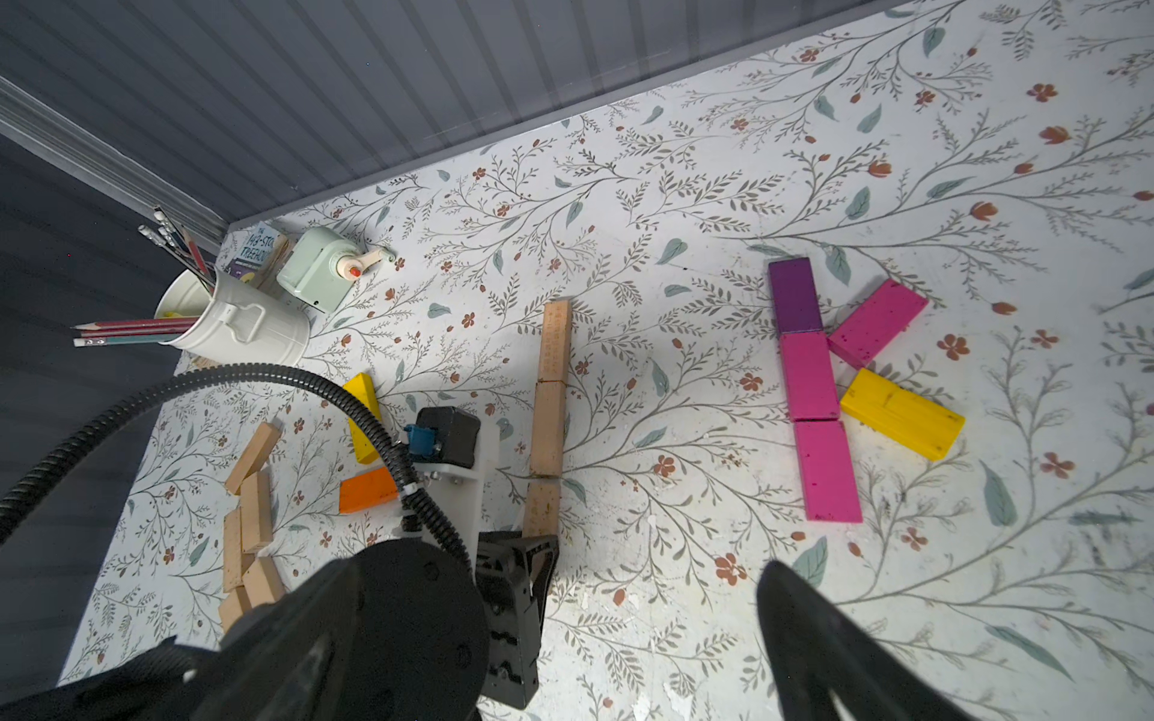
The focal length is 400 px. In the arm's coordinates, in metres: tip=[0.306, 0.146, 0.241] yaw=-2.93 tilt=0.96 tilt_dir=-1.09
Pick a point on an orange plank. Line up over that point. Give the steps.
Orange plank: at (368, 490)
Where the gripper would land: (673, 572)
Error right in the picture ≈ -0.278 m
Error up in the picture ≈ 0.062 m
Picture right, in the arm's axes = (cos(yaw), sin(yaw)) = (cos(-2.93), sin(-2.93)) = (-0.978, -0.210)
Picture up, in the arm's axes = (-sin(yaw), cos(yaw)) = (0.210, -0.978)
Move = error right · picture right + error up · picture up = -0.278 · (-0.978, -0.210) + 0.062 · (0.210, -0.978) = (0.285, -0.002) m
New position = tip + move = (0.306, 0.146) + (0.285, -0.002) = (0.591, 0.144) m
Length of the move = √(0.285² + (-0.002)²) = 0.285 m
Already lined up (within 0.02 m)? 0.285 ≥ 0.02, so no
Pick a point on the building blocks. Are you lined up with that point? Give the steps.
Building blocks: at (549, 427)
Where the gripper would land: (673, 572)
Error right in the picture ≈ -0.092 m
Error up in the picture ≈ 0.103 m
Picture right, in the arm's axes = (cos(yaw), sin(yaw)) = (cos(-2.93), sin(-2.93)) = (-0.978, -0.210)
Picture up, in the arm's axes = (-sin(yaw), cos(yaw)) = (0.210, -0.978)
Move = error right · picture right + error up · picture up = -0.092 · (-0.978, -0.210) + 0.103 · (0.210, -0.978) = (0.112, -0.081) m
New position = tip + move = (0.306, 0.146) + (0.112, -0.081) = (0.418, 0.065) m
Length of the move = √(0.112² + (-0.081)²) = 0.138 m
Lined up (within 0.02 m)? 0.138 ≥ 0.02, so no
